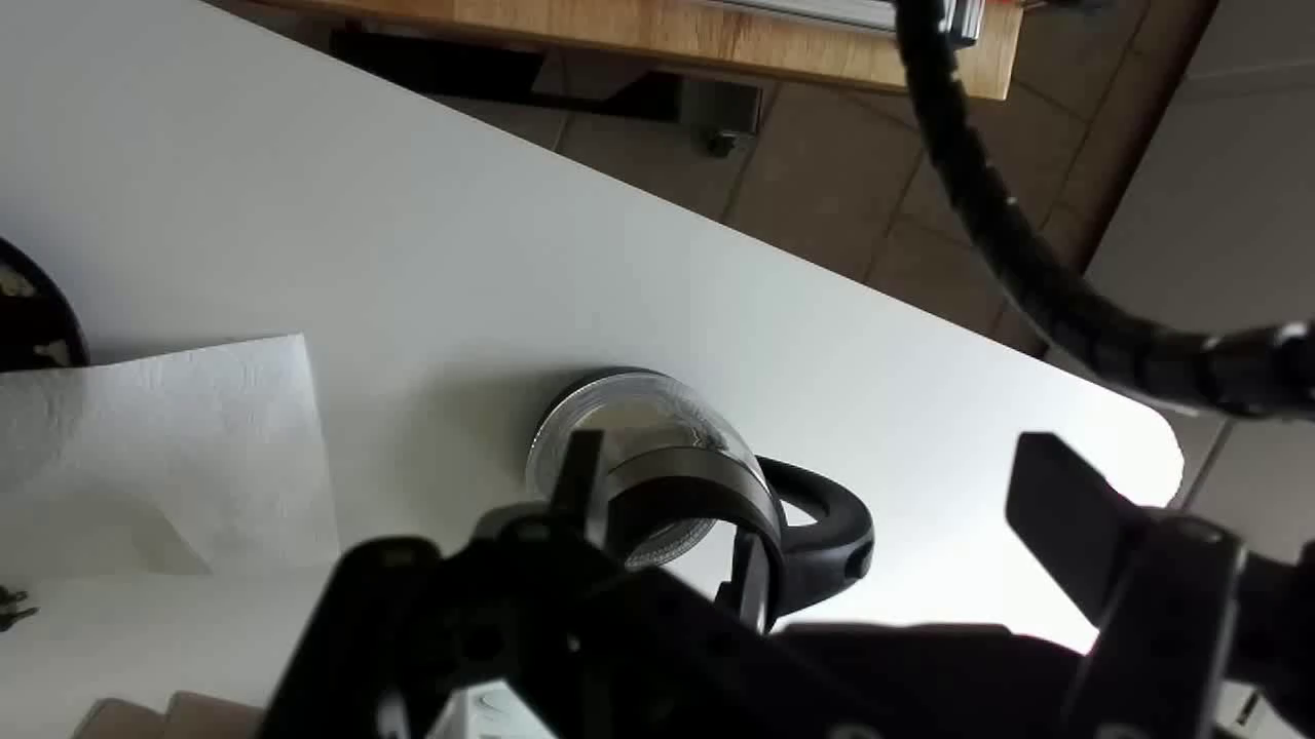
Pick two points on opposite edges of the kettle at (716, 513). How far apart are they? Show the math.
Real size: about 23.6 cm
Endpoints: (550, 406), (837, 592)
Size in pixels = sqrt((837 - 550)^2 + (592 - 406)^2) = 342 px
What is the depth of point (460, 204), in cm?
53.8
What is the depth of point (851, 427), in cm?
65.5
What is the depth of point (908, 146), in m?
1.403
